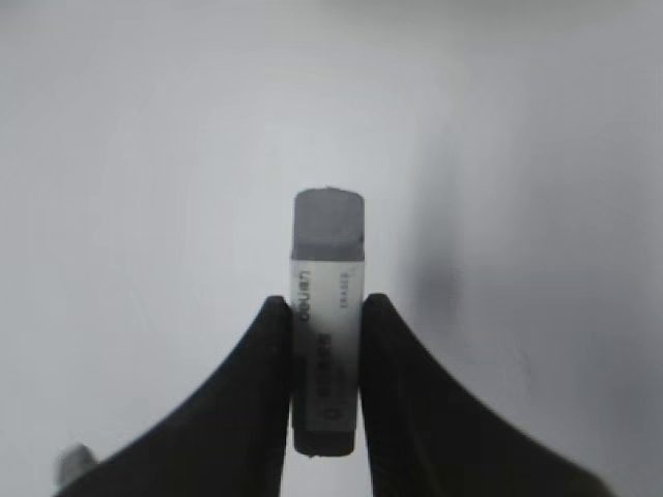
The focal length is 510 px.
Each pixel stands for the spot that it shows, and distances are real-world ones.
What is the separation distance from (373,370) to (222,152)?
150mm

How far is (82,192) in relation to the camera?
23.3 cm

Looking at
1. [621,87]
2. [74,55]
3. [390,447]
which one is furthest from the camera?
[74,55]

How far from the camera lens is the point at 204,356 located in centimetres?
22.7

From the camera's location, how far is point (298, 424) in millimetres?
114

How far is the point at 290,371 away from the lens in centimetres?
10.7

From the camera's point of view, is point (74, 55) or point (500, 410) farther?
point (74, 55)

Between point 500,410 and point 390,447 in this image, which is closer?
point 390,447

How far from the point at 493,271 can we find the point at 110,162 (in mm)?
174

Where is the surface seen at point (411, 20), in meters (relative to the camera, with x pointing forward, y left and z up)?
(0.209, -0.032, 0.086)

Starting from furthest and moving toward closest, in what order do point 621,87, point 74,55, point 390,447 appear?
1. point 74,55
2. point 621,87
3. point 390,447

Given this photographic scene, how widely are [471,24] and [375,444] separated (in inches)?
6.72

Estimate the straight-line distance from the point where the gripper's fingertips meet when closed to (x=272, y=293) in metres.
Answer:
0.105

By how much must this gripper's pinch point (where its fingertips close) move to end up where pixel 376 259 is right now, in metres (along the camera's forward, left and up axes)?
(0.094, -0.019, 0.013)

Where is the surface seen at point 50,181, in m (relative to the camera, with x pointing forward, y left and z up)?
(0.235, 0.130, 0.022)

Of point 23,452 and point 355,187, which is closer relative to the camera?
point 355,187

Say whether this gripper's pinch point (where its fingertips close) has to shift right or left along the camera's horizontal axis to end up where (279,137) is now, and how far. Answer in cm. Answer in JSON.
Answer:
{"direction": "left", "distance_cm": 2.2}

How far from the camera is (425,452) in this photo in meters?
0.063

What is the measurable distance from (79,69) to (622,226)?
240mm

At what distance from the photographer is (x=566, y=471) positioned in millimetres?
58

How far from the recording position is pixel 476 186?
20.9 centimetres

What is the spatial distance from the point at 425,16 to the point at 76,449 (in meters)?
0.246

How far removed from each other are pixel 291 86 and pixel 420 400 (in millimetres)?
169

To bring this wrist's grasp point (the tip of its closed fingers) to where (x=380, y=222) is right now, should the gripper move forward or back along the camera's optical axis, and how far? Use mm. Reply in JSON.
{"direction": "forward", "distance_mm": 94}

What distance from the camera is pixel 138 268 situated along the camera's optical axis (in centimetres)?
23.1

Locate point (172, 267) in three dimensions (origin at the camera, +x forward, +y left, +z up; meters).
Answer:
(0.228, 0.072, -0.017)

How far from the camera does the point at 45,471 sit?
23.8cm
